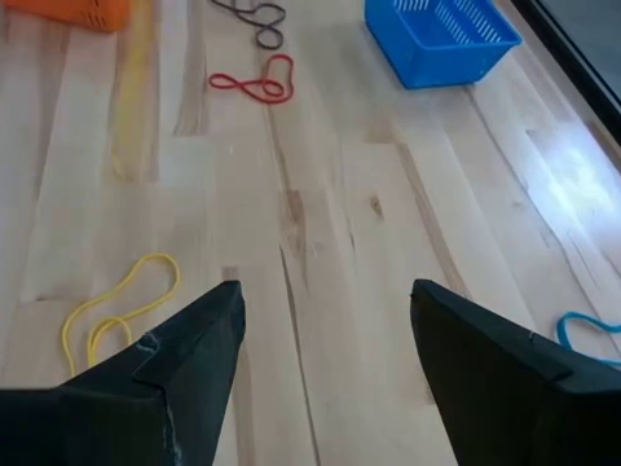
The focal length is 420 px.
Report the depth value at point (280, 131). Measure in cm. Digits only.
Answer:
37.6
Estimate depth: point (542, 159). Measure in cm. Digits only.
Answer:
40.5
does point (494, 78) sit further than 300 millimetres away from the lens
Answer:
Yes
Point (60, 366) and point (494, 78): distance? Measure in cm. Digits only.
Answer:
48.3
